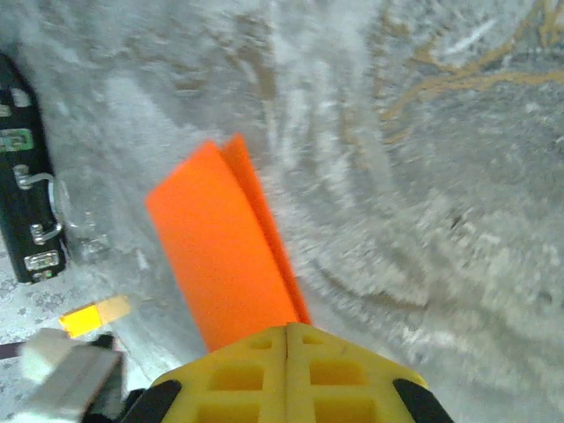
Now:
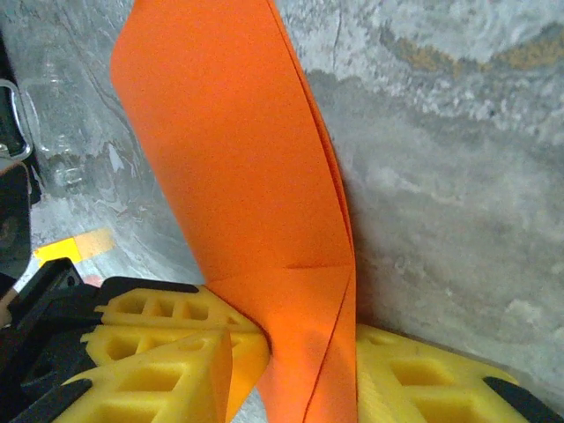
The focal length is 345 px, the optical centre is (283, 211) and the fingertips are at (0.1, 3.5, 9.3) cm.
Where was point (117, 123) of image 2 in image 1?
[146, 239]
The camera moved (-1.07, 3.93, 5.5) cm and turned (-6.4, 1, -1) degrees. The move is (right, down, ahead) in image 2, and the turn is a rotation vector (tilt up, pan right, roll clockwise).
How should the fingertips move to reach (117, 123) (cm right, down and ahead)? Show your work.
Match in image 1: (146, 239)
Lens distortion: small
Corrected for the turn = (146, 239) rotated by (6.4, -1, 1) degrees = (139, 198)
Shift in y = 198 - 123 = 75 px
Pixels from centre = 198 - 211 = -13 px
Depth = (focal length * move down - pixels from centre * move ahead) / shift = (345 * 3.93 - (-13) * 5.5) / 75 = (1355.85 - (-71.5)) / 75 = 1427.35 / 75 = 19.0 cm
Right of the camera = (x - centre x) * depth / focal length = (117 - 283) * 19.0 / 345 = -9.1 cm
Down from the camera = (y - centre y) * depth / focal length = (123 - 211) * 19.0 / 345 = -4.8 cm
From the fingertips = (right, down, depth) - fingertips = (-9.1, -4.8, 19.0) - (0.1, 3.5, 9.3) = (-9.2, -8.3, 9.7) cm
Between the fingers? no
